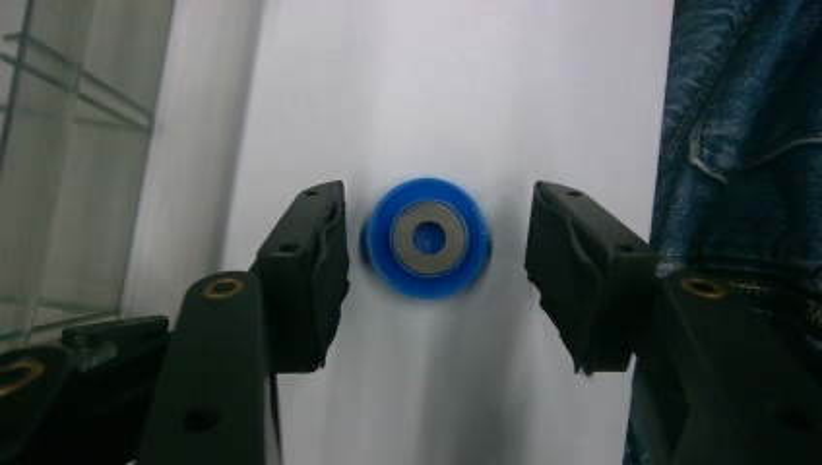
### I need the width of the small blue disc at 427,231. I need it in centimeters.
3.0

